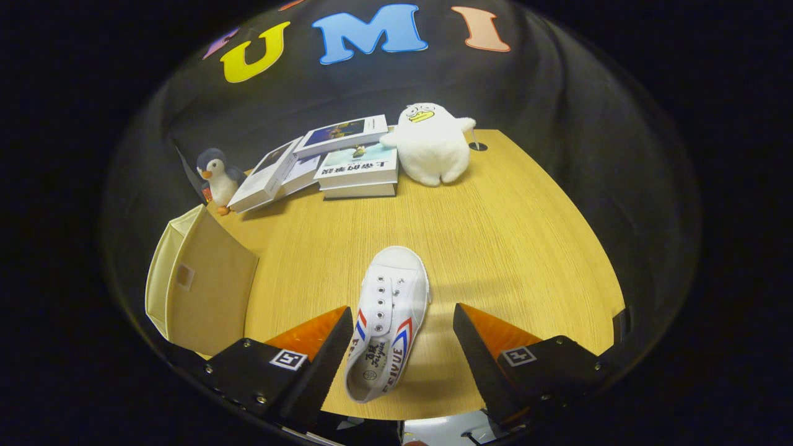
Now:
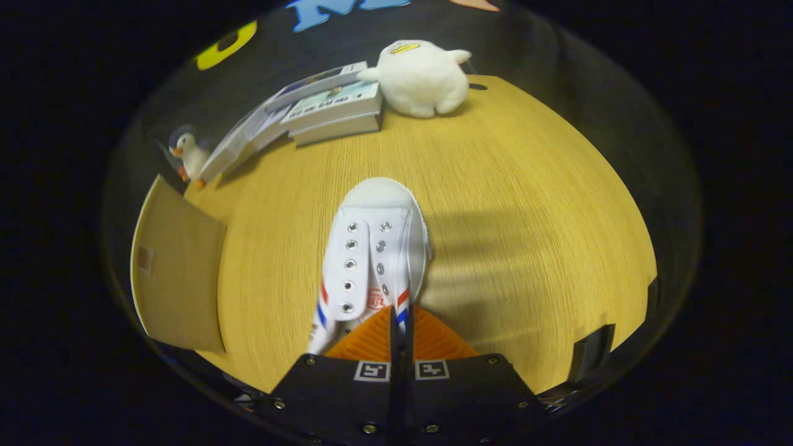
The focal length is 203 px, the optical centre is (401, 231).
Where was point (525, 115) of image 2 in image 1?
[515, 181]
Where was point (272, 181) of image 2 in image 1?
[303, 226]
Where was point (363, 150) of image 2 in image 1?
[382, 213]
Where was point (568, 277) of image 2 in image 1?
[529, 315]
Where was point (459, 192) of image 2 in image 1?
[453, 254]
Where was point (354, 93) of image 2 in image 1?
[377, 160]
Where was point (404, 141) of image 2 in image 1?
[415, 208]
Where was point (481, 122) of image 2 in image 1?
[476, 191]
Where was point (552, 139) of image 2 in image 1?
[534, 204]
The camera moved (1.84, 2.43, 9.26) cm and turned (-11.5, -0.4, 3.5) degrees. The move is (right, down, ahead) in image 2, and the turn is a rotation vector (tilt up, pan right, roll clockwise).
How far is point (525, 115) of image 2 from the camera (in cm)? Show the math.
Match in image 1: (515, 181)
Lens distortion: too large to triangulate
Estimated depth ≈ 25.7 cm
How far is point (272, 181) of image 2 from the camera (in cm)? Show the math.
Match in image 1: (303, 226)
Lens distortion: too large to triangulate
Estimated depth ≈ 29.7 cm
